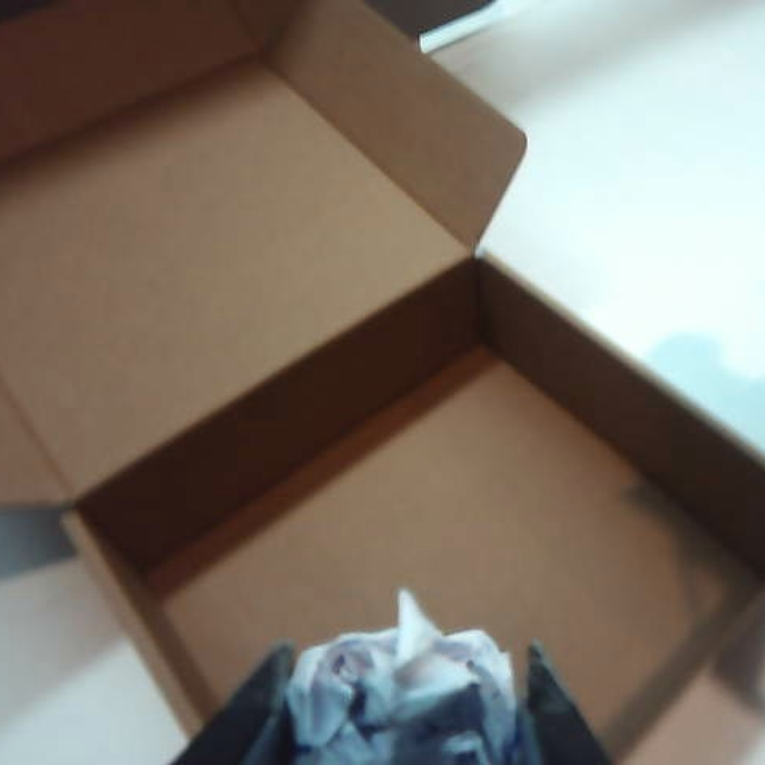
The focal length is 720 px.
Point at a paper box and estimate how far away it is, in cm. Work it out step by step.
Location: (246, 349)
Edge pixels: (100, 584), (504, 186)
Span in the image = sqrt((504 - 100)^2 + (584 - 186)^2) = 567 px
Physical span ≈ 23.3 cm
Depth = focal length * physical span / span in the image = 720 * 23.3 / 567 = 29.6 cm
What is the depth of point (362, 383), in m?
0.340
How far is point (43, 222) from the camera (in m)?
0.335
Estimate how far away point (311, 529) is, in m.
0.320
